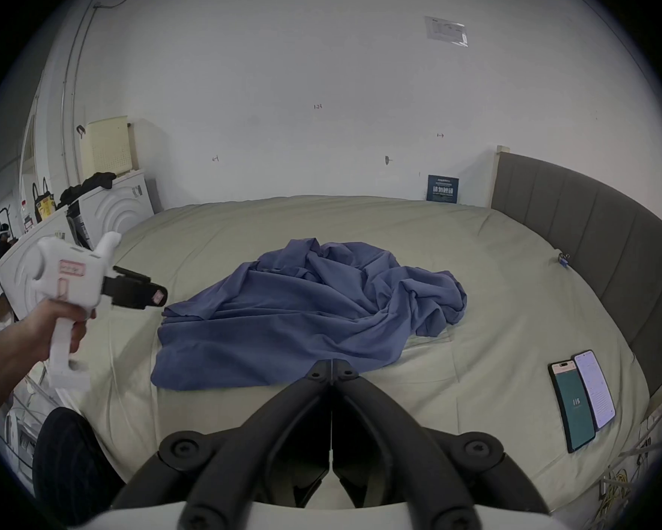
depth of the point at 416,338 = 0.292 metres
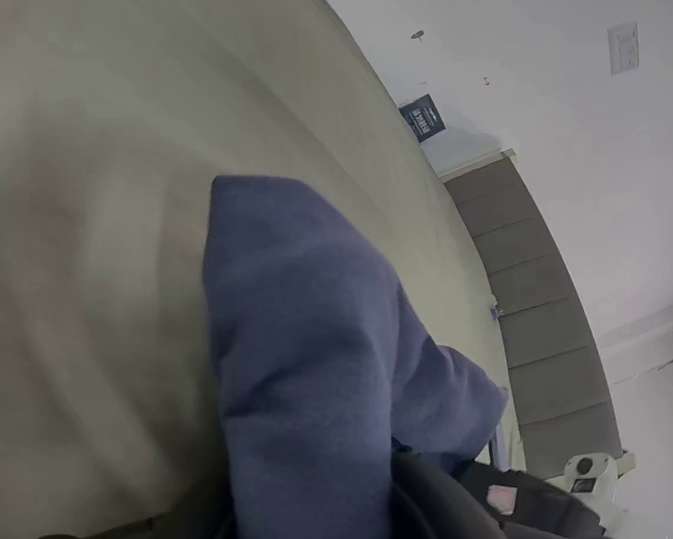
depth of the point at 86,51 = 0.072 metres
